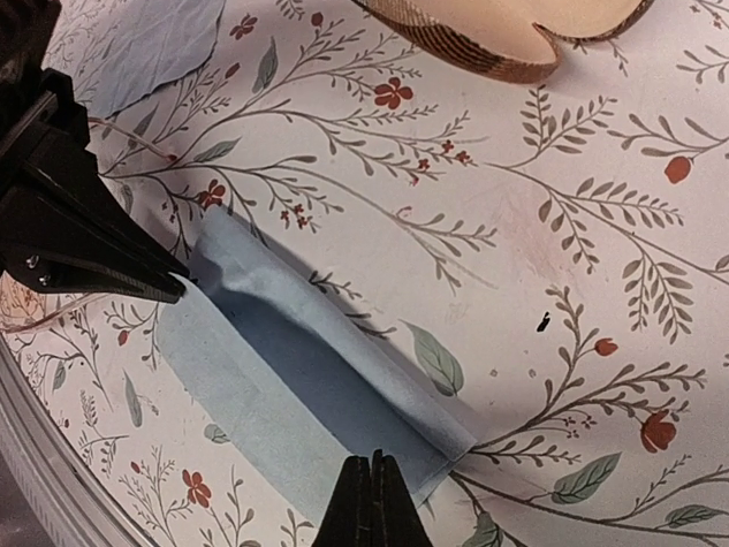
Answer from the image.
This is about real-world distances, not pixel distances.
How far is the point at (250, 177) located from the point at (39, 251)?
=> 8.8 centimeters
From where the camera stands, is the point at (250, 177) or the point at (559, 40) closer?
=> the point at (559, 40)
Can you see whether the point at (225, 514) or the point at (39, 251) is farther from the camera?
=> the point at (225, 514)
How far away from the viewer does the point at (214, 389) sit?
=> 14.9 centimeters
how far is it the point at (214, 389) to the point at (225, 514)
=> 5.7 centimeters
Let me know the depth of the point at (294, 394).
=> 13.2 centimeters
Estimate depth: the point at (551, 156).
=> 10.9 centimeters
